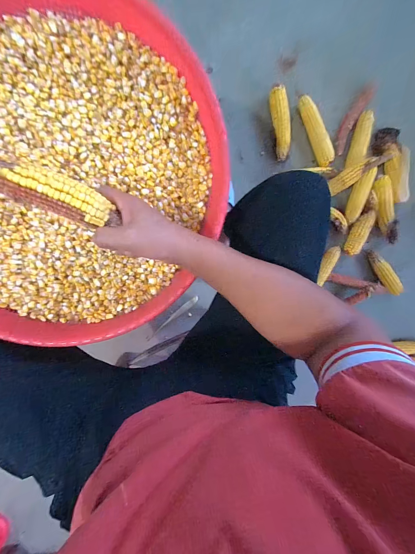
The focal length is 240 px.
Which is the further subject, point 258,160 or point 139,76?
point 258,160

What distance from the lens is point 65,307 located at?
1.194 feet

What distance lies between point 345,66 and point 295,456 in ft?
3.214

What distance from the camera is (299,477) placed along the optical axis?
16.9cm

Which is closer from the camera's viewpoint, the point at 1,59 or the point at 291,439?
the point at 291,439

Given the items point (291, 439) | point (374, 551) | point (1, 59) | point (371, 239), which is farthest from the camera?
point (371, 239)

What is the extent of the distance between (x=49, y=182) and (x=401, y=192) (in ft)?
3.070

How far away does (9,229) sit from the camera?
34.5cm

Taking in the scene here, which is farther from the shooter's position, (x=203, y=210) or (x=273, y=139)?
(x=273, y=139)

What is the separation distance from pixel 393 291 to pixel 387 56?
1.007 meters

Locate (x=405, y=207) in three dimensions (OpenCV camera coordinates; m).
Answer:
(0.951, -0.335, 1.133)

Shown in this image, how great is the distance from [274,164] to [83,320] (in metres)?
0.685

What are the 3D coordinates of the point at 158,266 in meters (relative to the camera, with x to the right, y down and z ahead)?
(-0.077, -0.016, 0.369)

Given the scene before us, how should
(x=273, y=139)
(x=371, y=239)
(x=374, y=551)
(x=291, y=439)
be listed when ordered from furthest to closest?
(x=371, y=239) > (x=273, y=139) > (x=291, y=439) > (x=374, y=551)

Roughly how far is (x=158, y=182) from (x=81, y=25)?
8.67 inches

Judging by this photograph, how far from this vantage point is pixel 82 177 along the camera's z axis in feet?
1.118

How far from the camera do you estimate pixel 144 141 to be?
33.8 cm

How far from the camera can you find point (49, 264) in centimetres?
35.1

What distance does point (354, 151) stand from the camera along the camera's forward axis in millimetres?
749

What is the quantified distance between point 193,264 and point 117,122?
0.243 m

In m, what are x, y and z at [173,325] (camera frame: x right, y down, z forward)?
(-0.117, 0.167, 0.806)

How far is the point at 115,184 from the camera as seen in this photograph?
347mm

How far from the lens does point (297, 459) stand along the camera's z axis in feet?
0.599
